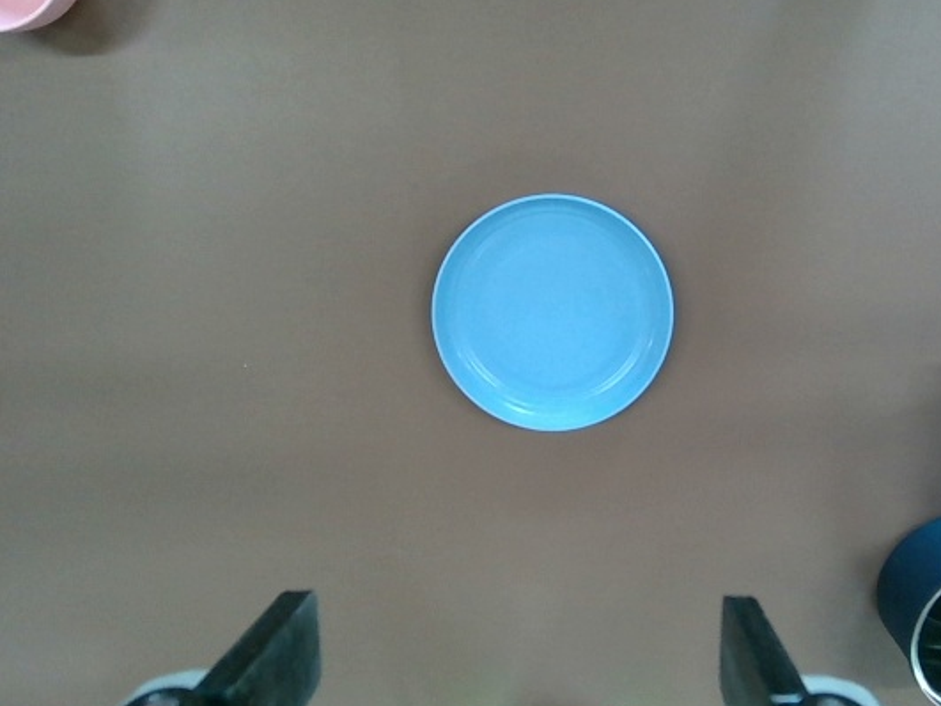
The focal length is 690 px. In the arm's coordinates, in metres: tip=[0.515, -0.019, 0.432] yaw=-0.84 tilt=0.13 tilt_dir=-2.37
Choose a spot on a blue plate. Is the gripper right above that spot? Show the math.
Blue plate: at (553, 297)
Going straight down, the gripper lands at: (550, 309)
Gap right in the picture ≈ 0.002 m
Gap up in the picture ≈ 0.010 m
Picture right, in the arm's axes = (cos(yaw), sin(yaw)) = (cos(-0.84), sin(-0.84)) = (0.667, -0.745)
Picture up, in the arm's axes = (-sin(yaw), cos(yaw)) = (0.745, 0.667)
Move = gap right × picture right + gap up × picture up = 0.002 × (0.667, -0.745) + 0.010 × (0.745, 0.667) = (0.009, 0.005) m
Target = tip + move = (0.515, -0.019) + (0.009, 0.005) = (0.524, -0.014) m
Distance to move = √(0.009² + 0.005²) = 0.010 m
Lined up (within 0.02 m)? 0.010 < 0.02, so yes
